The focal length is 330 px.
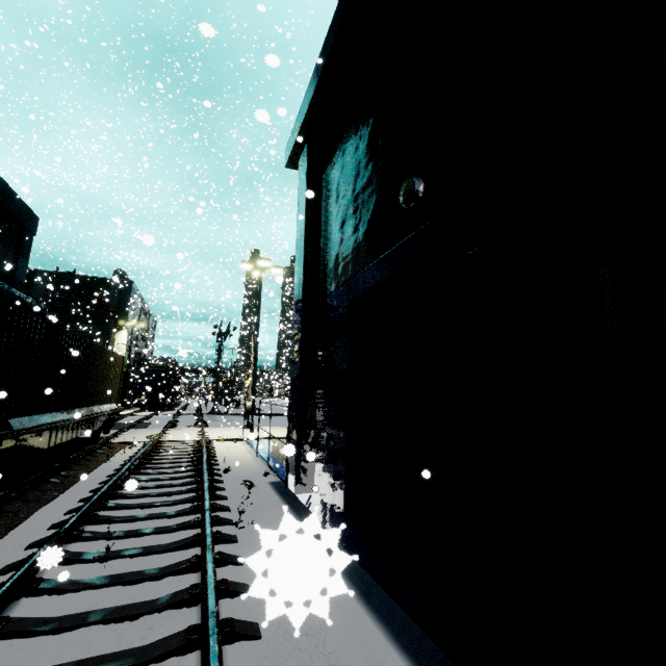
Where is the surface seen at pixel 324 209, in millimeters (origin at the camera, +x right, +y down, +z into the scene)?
(-256, -3576, 9656)

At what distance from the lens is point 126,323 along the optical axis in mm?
37344

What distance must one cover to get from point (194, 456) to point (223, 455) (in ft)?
4.33

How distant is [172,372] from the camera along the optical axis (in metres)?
41.5

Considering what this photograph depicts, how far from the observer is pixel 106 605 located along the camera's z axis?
3793 millimetres

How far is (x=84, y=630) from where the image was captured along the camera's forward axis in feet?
11.0

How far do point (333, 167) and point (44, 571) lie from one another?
9861 mm

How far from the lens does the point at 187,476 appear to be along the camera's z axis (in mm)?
9297

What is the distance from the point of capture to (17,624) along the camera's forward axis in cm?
329

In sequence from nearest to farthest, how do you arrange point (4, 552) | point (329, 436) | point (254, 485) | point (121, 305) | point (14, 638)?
point (14, 638) < point (4, 552) < point (329, 436) < point (254, 485) < point (121, 305)

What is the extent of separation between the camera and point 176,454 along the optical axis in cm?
1269

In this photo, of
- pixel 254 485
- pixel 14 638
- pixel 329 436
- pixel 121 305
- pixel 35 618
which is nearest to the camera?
pixel 14 638

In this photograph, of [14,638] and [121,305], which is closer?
[14,638]

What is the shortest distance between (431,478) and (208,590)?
314 cm

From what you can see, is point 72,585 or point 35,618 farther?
point 72,585

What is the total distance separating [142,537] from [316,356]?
5258mm

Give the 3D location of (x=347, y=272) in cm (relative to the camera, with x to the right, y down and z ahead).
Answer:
(32, -140, 767)

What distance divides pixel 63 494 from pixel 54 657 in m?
6.43

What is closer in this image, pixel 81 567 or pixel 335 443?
pixel 81 567

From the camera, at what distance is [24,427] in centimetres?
755

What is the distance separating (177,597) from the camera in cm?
377

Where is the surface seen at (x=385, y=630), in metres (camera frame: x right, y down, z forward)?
(0.57, 3.21, 3.59)

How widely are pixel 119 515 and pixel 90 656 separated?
398cm
